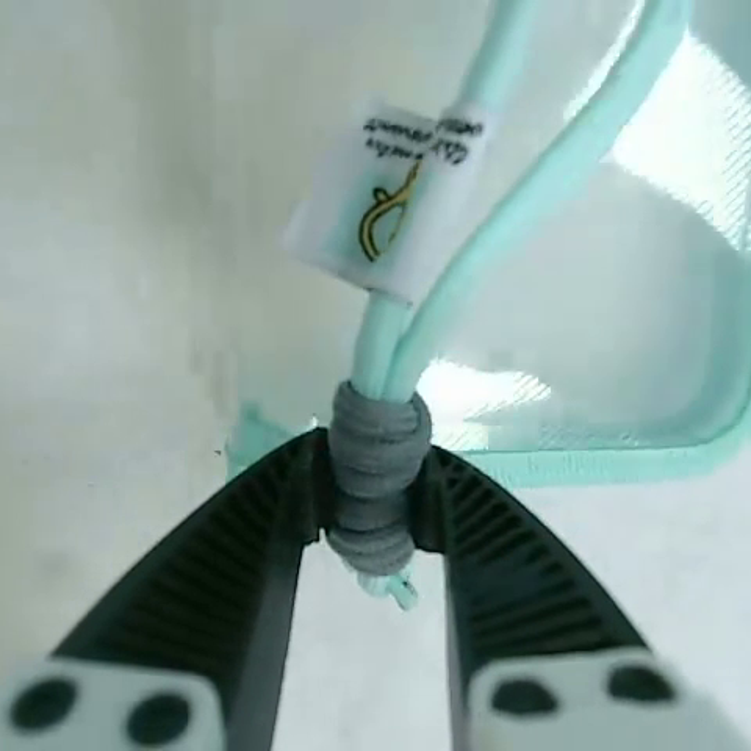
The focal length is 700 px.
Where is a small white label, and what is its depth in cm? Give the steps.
Position in the image: (390, 191)
Edges: (351, 282), (426, 117)
Apparent size = √((426 - 351)² + (282 - 117)²) = 181 px
True size ≈ 3.0 cm
Depth = focal length × true size / apparent size = 700 × 3.0 / 181 = 11.6 cm
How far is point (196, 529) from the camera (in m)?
0.104
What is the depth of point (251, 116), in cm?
16.1
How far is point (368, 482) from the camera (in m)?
0.124
